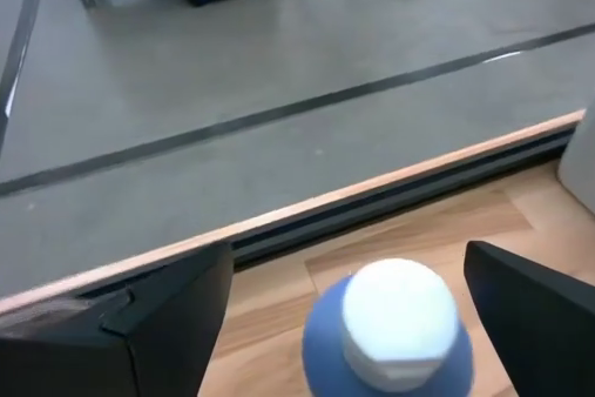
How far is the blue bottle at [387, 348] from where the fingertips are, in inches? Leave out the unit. 1.2
